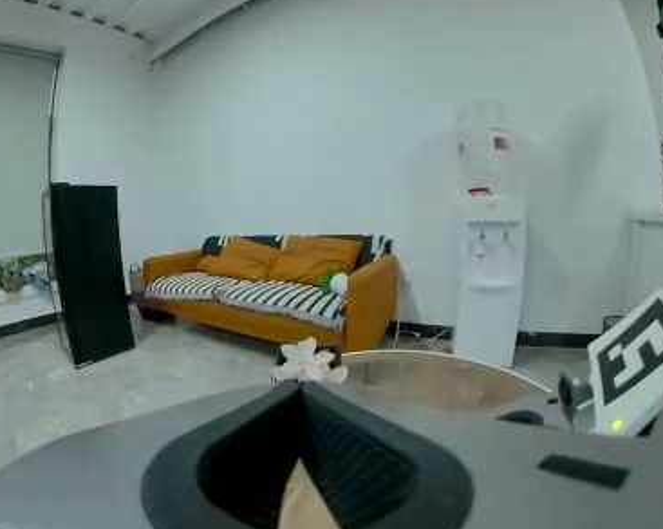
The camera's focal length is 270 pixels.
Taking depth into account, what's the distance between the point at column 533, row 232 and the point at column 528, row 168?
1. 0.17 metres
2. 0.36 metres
2
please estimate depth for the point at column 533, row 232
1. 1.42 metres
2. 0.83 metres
1
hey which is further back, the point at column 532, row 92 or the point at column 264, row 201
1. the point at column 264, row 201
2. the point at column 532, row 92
1
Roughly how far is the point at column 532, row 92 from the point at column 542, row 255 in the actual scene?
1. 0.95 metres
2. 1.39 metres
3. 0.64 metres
1
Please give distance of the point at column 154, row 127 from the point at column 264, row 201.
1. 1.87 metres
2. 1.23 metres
1
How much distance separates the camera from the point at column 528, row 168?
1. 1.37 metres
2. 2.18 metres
1
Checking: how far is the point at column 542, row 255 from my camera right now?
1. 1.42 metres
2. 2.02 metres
1
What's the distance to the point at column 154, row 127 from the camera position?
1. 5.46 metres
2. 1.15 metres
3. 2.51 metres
3
